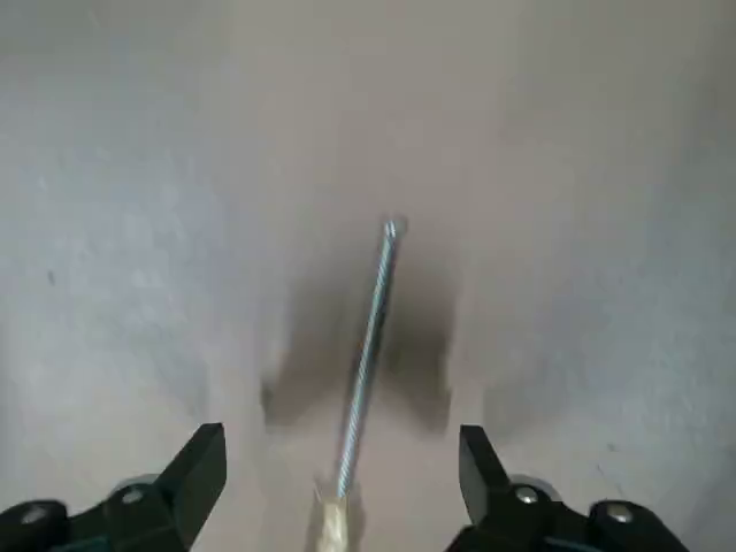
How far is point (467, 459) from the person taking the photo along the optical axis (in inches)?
4.97

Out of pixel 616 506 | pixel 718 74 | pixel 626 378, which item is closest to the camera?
pixel 616 506

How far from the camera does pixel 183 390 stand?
0.16 meters

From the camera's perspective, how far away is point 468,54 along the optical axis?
0.432 ft

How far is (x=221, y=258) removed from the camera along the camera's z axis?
15.2 cm

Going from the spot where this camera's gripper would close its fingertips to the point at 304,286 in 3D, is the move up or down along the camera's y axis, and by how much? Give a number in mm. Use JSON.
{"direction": "up", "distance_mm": 52}

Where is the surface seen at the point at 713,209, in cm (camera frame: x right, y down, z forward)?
(10.5, -2.1, 13.5)

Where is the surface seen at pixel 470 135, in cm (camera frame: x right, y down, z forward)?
(3.1, -4.4, 13.7)

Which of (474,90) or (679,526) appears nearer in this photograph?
(474,90)

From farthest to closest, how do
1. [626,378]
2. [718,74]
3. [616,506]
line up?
[626,378] → [718,74] → [616,506]

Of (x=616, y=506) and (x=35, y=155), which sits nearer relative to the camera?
(x=616, y=506)

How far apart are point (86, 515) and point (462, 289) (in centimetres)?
11.7

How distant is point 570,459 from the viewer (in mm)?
157

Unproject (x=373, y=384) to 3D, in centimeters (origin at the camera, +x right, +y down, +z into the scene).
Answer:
(0.1, 3.8, 15.7)

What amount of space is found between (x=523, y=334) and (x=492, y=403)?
0.089 ft

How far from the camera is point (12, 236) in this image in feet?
0.51

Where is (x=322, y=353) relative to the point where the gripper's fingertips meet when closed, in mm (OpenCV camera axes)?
(-8, -28, 1)

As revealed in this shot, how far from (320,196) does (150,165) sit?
58mm

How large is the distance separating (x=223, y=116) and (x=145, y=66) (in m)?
0.03

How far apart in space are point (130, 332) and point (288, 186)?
0.262 feet

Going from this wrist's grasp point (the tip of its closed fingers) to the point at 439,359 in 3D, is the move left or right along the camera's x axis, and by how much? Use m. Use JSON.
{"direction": "right", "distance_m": 0.033}

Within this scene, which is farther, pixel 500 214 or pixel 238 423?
pixel 238 423

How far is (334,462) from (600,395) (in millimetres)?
98

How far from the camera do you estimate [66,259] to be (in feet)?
0.52

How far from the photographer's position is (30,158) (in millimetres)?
150

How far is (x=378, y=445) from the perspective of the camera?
162 mm

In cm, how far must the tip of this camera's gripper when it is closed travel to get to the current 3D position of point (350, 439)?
0.9
